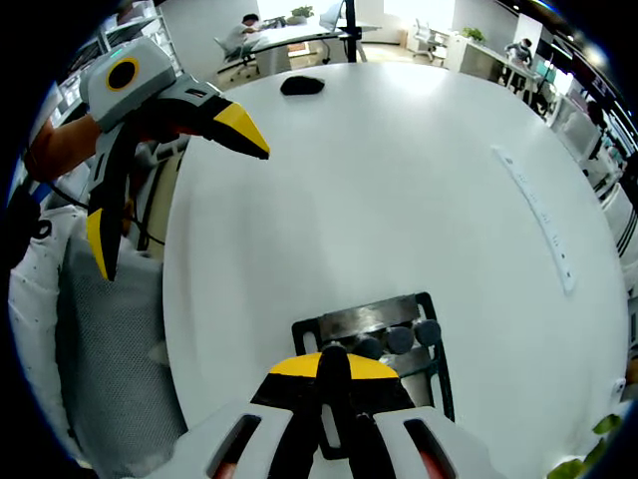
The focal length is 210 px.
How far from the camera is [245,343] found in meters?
0.190

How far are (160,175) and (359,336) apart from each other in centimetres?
209.5

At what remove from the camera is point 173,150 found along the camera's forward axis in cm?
89.1

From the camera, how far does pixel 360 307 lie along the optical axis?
0.155 meters

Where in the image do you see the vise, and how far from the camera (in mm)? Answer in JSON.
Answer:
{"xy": [344, 321], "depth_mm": 152}

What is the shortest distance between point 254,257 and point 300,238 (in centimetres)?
5.6

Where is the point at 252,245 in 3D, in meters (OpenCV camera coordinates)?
(-0.087, -0.010, 0.229)

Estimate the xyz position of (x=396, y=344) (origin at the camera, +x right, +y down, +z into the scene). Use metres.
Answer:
(0.044, 0.059, 0.124)

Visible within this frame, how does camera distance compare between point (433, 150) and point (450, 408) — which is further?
point (433, 150)

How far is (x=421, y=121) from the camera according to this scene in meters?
0.302

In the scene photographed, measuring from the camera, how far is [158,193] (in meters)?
1.271

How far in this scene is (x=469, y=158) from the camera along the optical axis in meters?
0.265

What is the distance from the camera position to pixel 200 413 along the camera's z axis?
15.9cm

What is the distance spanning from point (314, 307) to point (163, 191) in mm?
1785

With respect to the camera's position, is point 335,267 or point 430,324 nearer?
point 430,324

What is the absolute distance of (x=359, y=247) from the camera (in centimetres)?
22.0

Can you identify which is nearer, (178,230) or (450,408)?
(450,408)

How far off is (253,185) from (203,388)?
0.864ft
